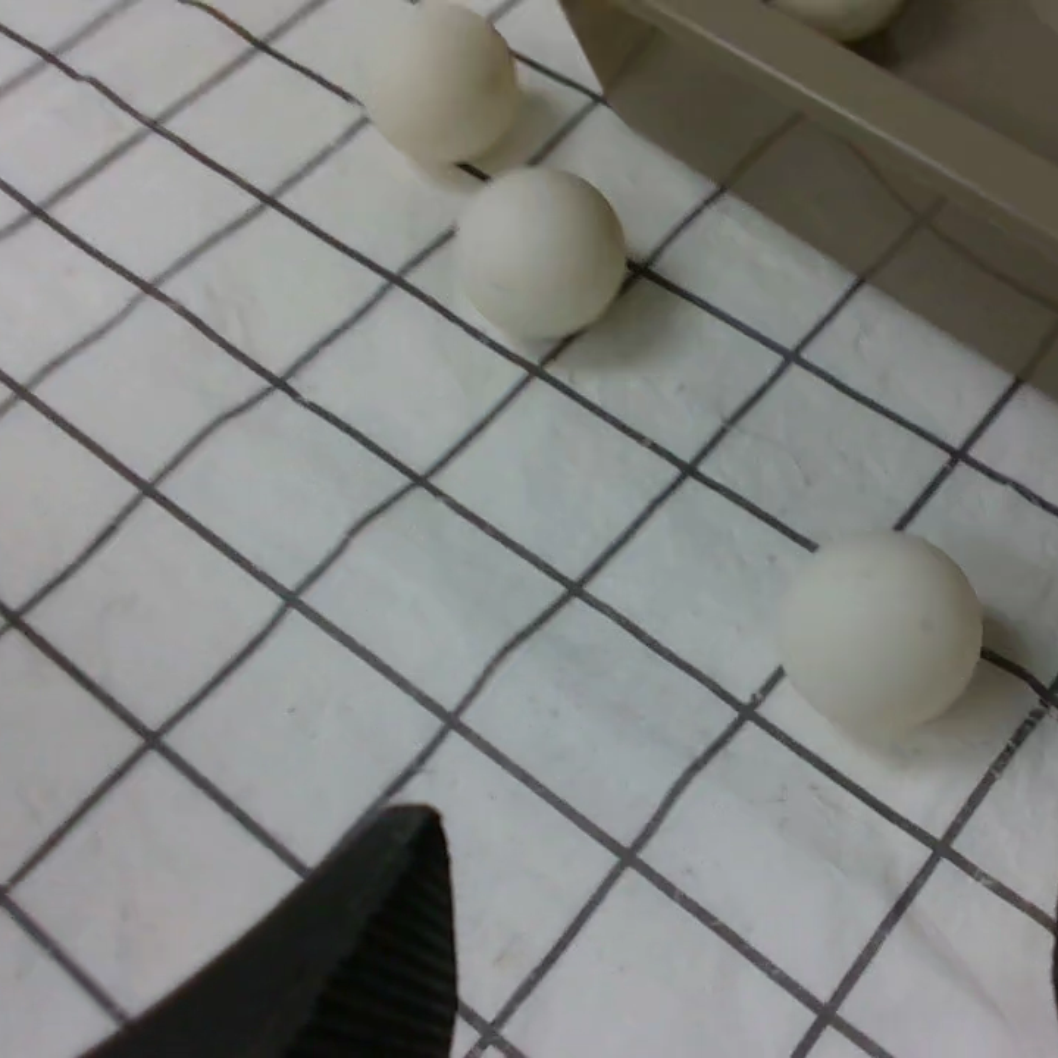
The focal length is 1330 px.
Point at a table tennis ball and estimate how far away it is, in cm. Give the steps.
Pixel: (882, 614)
Edge pixels: (808, 560), (951, 702)
Apparent size = sqrt((951 - 808)^2 + (702 - 560)^2) = 202 px
True size ≈ 3.9 cm
Depth = focal length * true size / apparent size = 1330 * 3.9 / 202 = 25.7 cm
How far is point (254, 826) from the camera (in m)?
0.271
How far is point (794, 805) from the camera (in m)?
0.267
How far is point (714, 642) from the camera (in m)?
0.287
